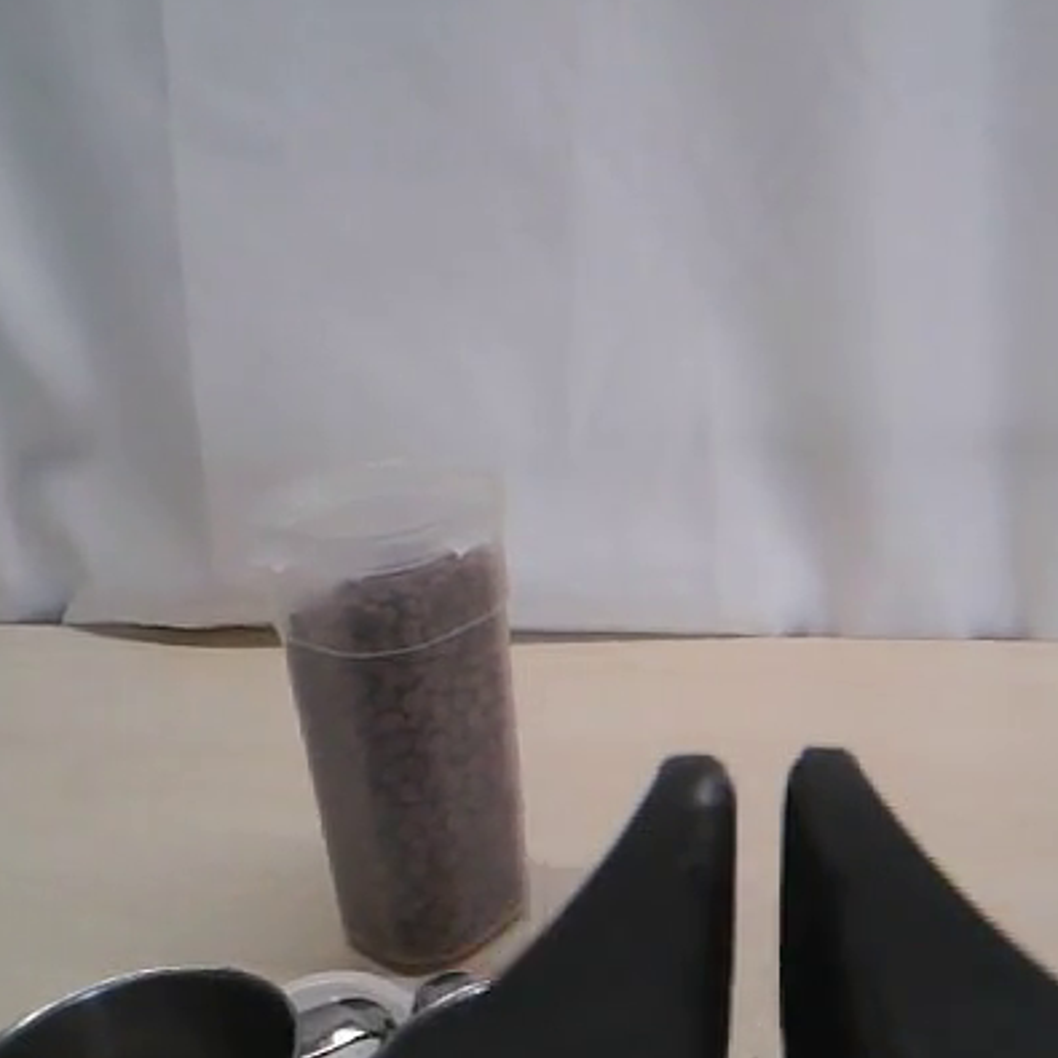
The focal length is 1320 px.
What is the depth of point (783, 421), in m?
0.697
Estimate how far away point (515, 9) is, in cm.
63.7
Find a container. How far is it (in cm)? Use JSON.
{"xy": [384, 561], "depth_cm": 42.8}
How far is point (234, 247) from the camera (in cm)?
70.3
